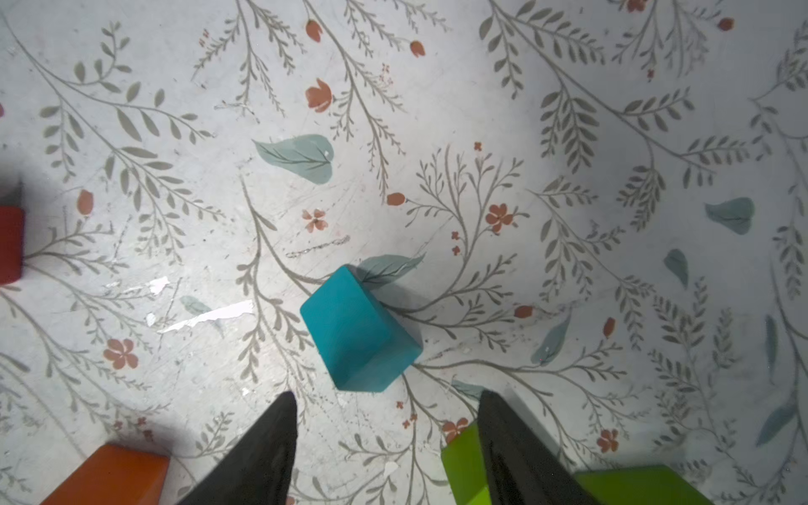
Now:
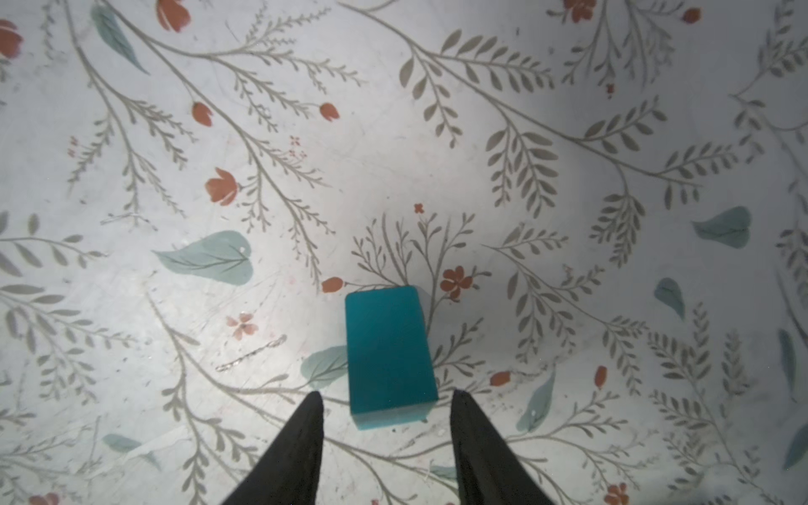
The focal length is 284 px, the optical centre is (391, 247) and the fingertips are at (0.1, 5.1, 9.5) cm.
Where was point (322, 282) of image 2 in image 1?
[388, 195]
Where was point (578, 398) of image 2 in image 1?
[587, 343]
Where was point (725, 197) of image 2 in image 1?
[735, 186]
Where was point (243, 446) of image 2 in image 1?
[297, 329]
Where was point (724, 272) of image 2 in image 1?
[725, 254]
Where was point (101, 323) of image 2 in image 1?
[198, 195]
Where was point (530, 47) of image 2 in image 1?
[589, 25]
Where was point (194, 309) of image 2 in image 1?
[277, 198]
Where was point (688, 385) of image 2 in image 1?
[683, 350]
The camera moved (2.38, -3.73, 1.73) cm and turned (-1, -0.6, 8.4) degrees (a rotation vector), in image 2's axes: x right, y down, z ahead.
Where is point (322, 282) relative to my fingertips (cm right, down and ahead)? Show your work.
Same point in image 1: (388, 195)
Lens distortion: small
Corrected for the turn = (388, 195) rotated by (1, 0.6, -8.4) degrees = (383, 191)
Disparity in y = 191 − 282 = -91 px
Pixels from centre = 191 − 247 = -56 px
Depth = (focal length × move down − pixels from centre × move ahead) ÷ disparity = (284 × (-3.73) − (-56) × 1.73) ÷ (-91) = (-1059.32 − (-96.88)) ÷ (-91) = -962.44 ÷ (-91) = 10.6 cm
Right of the camera = (x − centre x) × depth ÷ focal length = (322 − 391) × 10.6 ÷ 284 = -2.6 cm
Down from the camera = (y − centre y) × depth ÷ focal length = (282 − 247) × 10.6 ÷ 284 = 1.3 cm
Offset = (right, down, depth) − fingertips = (-2.6, 1.3, 10.6) − (0.1, 5.1, 9.5) = (-2.7, -3.8, 1.1) cm
Between the fingers? no
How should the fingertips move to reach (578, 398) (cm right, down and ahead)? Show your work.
Same point in image 1: (587, 343)
Lens distortion: small
Corrected for the turn = (587, 343) rotated by (1, 0.6, -8.4) degrees = (602, 308)
Disparity in y = 308 − 398 = -90 px
Pixels from centre = 308 − 247 = 61 px
Depth = (focal length × move down − pixels from centre × move ahead) ÷ disparity = (284 × (-3.73) − 61 × 1.73) ÷ (-90) = (-1059.32 − 105.53) ÷ (-90) = -1164.85 ÷ (-90) = 12.9 cm
Right of the camera ≈ 8.5 cm
Down from the camera ≈ 6.5 cm
Offset = (right, down, depth) − fingertips = (8.5, 6.5, 12.9) − (0.1, 5.1, 9.5) = (8.4, 1.4, 3.4) cm
Between the fingers? no
